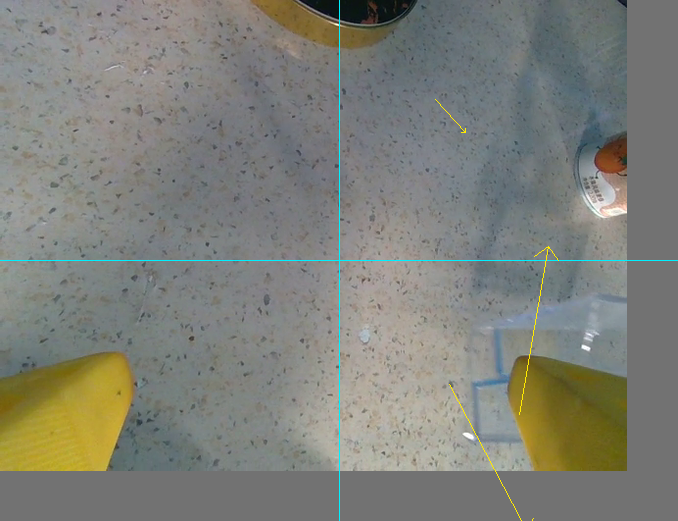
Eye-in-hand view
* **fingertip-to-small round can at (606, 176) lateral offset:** right: 25.2 cm
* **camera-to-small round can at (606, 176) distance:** 33.1 cm
